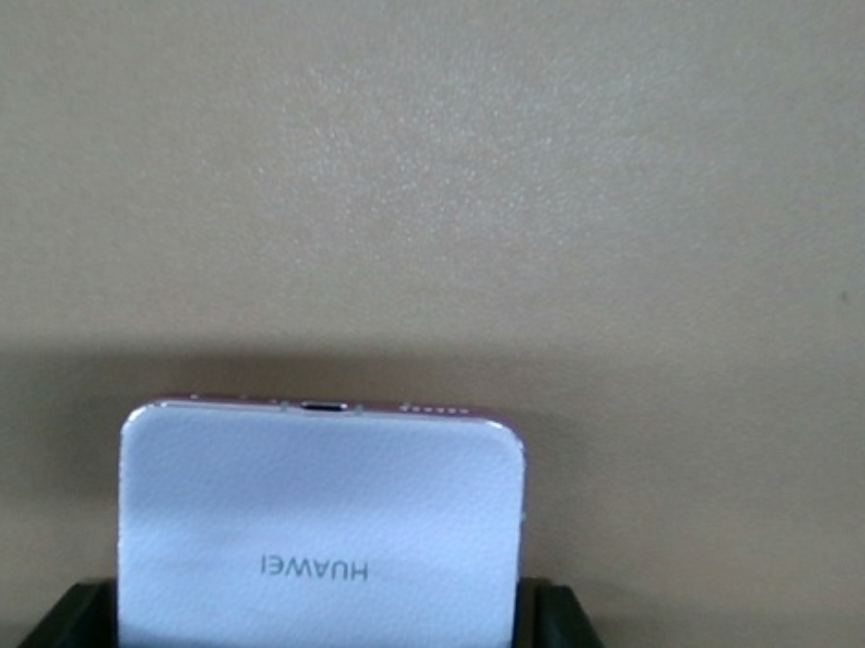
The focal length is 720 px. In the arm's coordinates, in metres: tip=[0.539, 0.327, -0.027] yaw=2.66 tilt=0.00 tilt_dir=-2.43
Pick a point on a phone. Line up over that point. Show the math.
Phone: at (318, 552)
Spot straight below the gripper: (323, 601)
Offset right in the picture ≈ 0.002 m
Offset up in the picture ≈ 0.025 m
Picture right, in the arm's axes = (cos(yaw), sin(yaw)) = (cos(2.66), sin(2.66)) = (-0.886, 0.463)
Picture up, in the arm's axes = (-sin(yaw), cos(yaw)) = (-0.463, -0.886)
Move = offset right × picture right + offset up × picture up = 0.002 × (-0.886, 0.463) + 0.025 × (-0.463, -0.886) = (-0.013, -0.021) m
Target = tip + move = (0.539, 0.327) + (-0.013, -0.021) = (0.526, 0.306) m
Distance to move = √((-0.013)² + (-0.021)²) = 0.025 m
Already lined up (within 0.02 m)? 0.025 ≥ 0.02, so no
